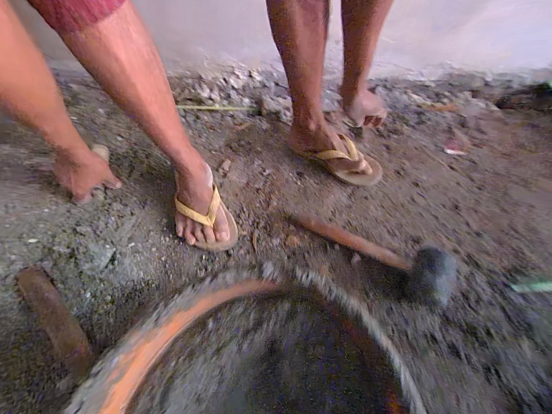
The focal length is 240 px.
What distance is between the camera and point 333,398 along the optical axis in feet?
0.695

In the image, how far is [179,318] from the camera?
0.793 ft

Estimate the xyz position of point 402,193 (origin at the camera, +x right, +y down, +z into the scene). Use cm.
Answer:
(29.2, -3.2, 55.4)

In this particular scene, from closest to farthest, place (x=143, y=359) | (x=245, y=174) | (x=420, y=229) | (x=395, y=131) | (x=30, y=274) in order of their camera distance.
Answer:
(x=143, y=359) < (x=30, y=274) < (x=420, y=229) < (x=245, y=174) < (x=395, y=131)

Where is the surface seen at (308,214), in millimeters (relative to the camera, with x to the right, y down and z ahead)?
(70, 17, 516)

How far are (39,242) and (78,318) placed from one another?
14.7 cm

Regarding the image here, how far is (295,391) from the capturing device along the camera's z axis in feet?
0.736

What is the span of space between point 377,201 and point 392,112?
366mm

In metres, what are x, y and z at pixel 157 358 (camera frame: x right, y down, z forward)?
(-0.114, 0.145, 0.230)

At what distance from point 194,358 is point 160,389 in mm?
36

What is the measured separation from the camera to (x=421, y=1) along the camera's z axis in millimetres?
602

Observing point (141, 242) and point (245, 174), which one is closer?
point (141, 242)

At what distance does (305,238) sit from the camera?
0.479m

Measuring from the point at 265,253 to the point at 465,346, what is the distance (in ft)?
1.141

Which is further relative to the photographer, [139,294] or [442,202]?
[442,202]

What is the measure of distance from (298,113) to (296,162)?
116 mm

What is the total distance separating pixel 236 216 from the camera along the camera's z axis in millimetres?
518

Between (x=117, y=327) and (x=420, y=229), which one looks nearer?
(x=117, y=327)

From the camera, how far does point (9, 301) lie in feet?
1.177

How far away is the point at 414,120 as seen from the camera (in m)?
0.697

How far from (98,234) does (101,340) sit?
0.591 feet

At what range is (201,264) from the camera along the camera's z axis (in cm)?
45.1

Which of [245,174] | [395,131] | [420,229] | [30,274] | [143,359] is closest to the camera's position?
[143,359]
